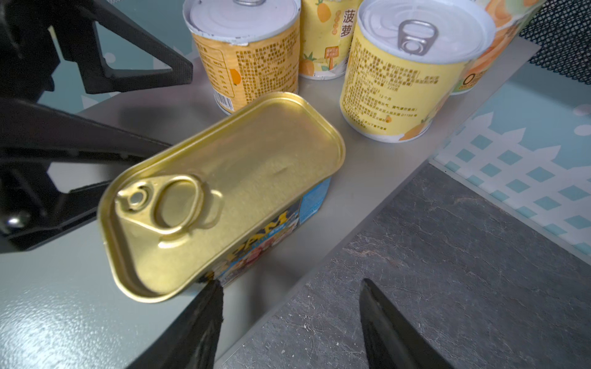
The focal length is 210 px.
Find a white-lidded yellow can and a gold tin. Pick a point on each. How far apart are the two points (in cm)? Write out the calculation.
White-lidded yellow can: at (419, 41), depth ≈ 11.4 cm
Gold tin: at (198, 209), depth ≈ 8.1 cm
Offset in the image plane ≈ 13.5 cm
Depth offset = 11.4 − 8.1 = 3.3 cm
Distance = √(offset in the image plane² + depth offset²) = √(13.5² + 3.3²) = 13.9 cm
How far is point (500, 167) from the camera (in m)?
0.484
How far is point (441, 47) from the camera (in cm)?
11.1
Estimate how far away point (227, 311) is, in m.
0.108
